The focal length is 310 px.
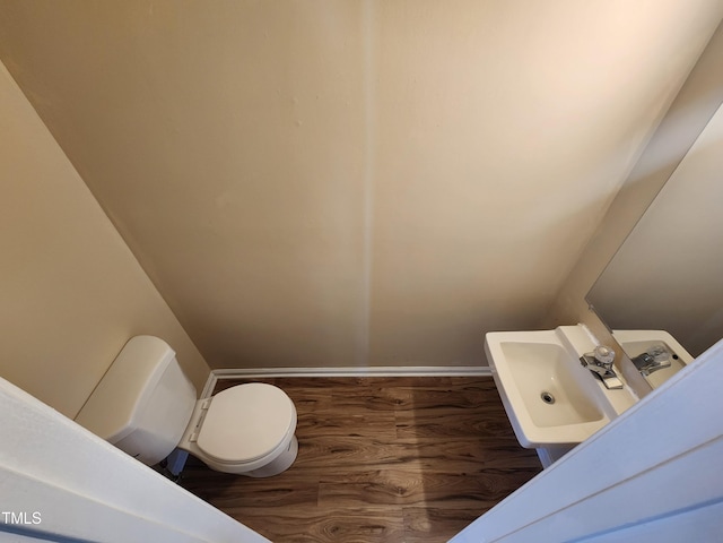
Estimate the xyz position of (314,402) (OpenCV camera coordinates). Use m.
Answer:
(-0.27, 0.74, 1.75)

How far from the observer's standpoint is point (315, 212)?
44.3 inches

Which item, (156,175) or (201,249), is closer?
(156,175)

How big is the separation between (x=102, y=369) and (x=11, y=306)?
14.3 inches

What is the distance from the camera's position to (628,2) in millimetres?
723

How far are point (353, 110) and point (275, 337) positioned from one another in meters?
1.19

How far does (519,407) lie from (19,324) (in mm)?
1518

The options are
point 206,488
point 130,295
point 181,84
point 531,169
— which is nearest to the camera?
point 181,84

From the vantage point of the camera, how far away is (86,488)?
368mm

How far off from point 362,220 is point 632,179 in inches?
35.2

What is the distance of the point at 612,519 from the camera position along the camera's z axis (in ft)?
1.36

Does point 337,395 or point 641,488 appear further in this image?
point 337,395

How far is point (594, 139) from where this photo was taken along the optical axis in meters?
0.94

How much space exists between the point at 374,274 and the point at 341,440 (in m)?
0.91

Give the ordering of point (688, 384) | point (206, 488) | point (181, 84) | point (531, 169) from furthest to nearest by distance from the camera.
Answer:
point (206, 488), point (531, 169), point (181, 84), point (688, 384)

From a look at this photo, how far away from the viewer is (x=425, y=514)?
1.36 metres

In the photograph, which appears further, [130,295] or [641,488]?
[130,295]

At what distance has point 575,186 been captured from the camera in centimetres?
104

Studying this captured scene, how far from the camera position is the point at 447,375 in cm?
182

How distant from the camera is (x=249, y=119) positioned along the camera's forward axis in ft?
2.99

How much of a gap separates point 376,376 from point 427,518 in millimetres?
697

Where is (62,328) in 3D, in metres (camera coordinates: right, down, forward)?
(-0.93, 0.18, 0.97)

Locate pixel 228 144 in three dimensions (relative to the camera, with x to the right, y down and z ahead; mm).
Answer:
(-411, -394, 957)
